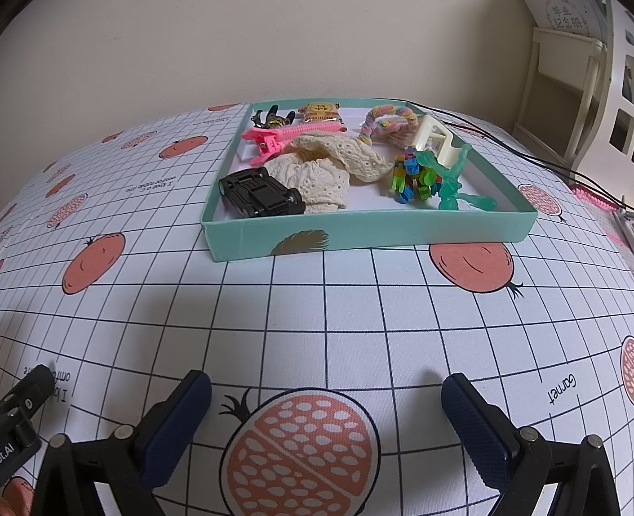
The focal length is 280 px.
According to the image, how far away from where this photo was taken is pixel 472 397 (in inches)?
3.02

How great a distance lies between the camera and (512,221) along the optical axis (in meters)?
0.157

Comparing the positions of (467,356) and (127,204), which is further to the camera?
(127,204)

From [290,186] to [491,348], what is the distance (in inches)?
6.09

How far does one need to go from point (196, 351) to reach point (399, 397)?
9.8 centimetres

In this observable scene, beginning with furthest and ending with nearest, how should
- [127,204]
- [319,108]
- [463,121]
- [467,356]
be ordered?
[463,121]
[319,108]
[127,204]
[467,356]

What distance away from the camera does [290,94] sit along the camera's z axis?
51.0 cm

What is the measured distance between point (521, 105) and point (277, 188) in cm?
65.4

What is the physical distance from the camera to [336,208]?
0.188 metres

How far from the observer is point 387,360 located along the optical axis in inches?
4.59

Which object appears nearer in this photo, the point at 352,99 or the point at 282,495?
the point at 282,495

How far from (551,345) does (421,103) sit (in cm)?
55.9

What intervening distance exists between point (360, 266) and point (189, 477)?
14.0cm

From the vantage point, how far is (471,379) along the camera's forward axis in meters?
0.106

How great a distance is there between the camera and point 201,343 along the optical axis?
0.406 ft

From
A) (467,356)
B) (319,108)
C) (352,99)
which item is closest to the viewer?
(467,356)

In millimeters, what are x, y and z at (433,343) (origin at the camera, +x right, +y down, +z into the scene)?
(57, 41, 122)

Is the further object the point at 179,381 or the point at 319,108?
the point at 319,108

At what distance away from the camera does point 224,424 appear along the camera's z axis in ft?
0.315

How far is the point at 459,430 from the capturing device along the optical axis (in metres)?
0.079

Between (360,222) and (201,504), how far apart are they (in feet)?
0.518

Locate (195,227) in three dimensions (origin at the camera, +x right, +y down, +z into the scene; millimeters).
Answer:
(-90, -25, 191)

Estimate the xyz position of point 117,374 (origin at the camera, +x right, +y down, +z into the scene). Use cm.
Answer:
(-10.8, 5.7, 10.9)
